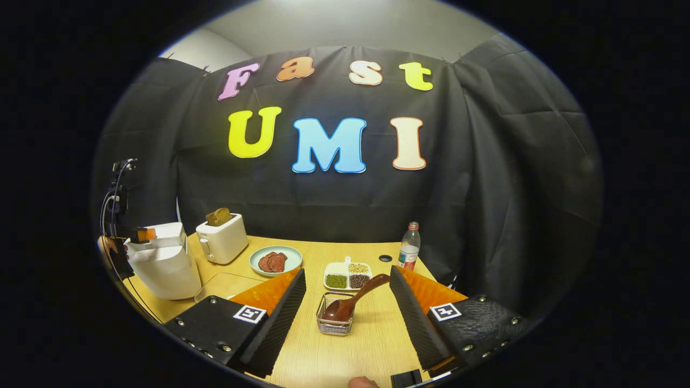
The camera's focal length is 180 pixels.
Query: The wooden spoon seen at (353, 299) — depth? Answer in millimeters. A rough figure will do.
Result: Estimated at 284 millimeters.
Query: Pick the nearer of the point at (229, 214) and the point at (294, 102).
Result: The point at (229, 214) is nearer the lens.
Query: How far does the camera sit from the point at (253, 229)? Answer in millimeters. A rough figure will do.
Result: It's 823 millimeters away.
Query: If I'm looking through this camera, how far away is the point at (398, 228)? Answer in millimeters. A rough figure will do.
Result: Roughly 827 millimeters.
